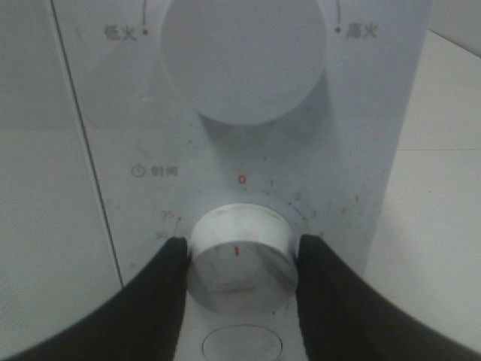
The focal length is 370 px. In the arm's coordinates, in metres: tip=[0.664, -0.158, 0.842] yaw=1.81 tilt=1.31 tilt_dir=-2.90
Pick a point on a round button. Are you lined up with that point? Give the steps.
Round button: at (242, 347)
Going straight down, the gripper lands at: (240, 263)
Error right in the picture ≈ 0.004 m
Error up in the picture ≈ 0.010 m (measured in the arm's xy plane; from this camera angle, the point appears below the landing spot)
Picture right, in the arm's axes = (cos(yaw), sin(yaw)) = (cos(1.81), sin(1.81)) = (-0.237, 0.972)
Picture up, in the arm's axes = (-sin(yaw), cos(yaw)) = (-0.972, -0.237)
Move = error right × picture right + error up × picture up = 0.004 × (-0.237, 0.972) + 0.010 × (-0.972, -0.237) = (-0.011, 0.002) m
New position = tip + move = (0.664, -0.158) + (-0.011, 0.002) = (0.653, -0.156) m
Distance to move = √((-0.011)² + 0.002²) = 0.011 m
Lined up (within 0.02 m)? 0.011 < 0.02, so yes
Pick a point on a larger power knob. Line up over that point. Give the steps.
Larger power knob: at (244, 56)
Going straight down, the gripper lands at: (240, 263)
Error right in the picture ≈ -0.002 m
Error up in the picture ≈ 0.004 m
Picture right, in the arm's axes = (cos(yaw), sin(yaw)) = (cos(1.81), sin(1.81)) = (-0.237, 0.972)
Picture up, in the arm's axes = (-sin(yaw), cos(yaw)) = (-0.972, -0.237)
Move = error right × picture right + error up × picture up = -0.002 × (-0.237, 0.972) + 0.004 × (-0.972, -0.237) = (-0.003, -0.003) m
New position = tip + move = (0.664, -0.158) + (-0.003, -0.003) = (0.661, -0.161) m
Distance to move = √((-0.003)² + (-0.003)²) = 0.004 m
Lined up to begin with (within 0.02 m)? 0.004 < 0.02, so yes
